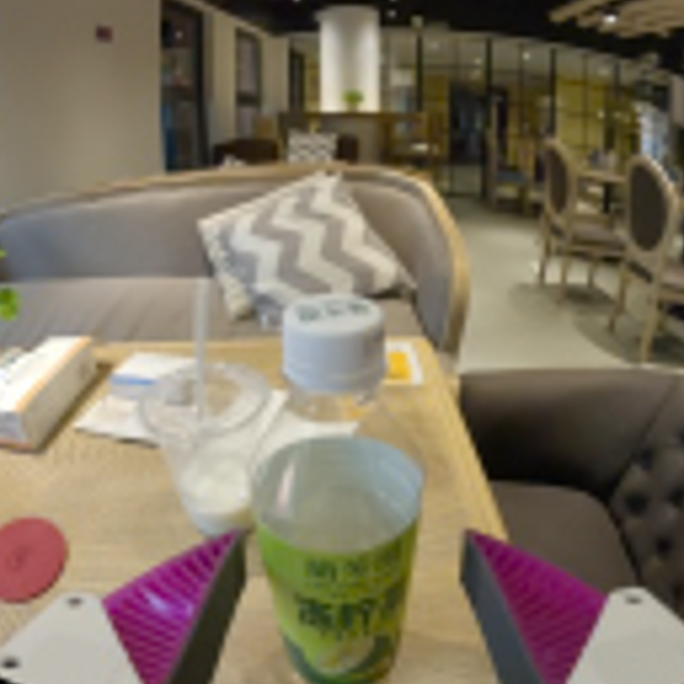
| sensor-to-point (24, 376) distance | 42.4 cm |
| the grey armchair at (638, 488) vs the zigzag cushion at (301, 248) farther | The zigzag cushion |
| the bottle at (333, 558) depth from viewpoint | 13.2 cm |
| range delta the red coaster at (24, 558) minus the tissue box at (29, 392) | -12.3 cm |
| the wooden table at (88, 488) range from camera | 35.5 cm |
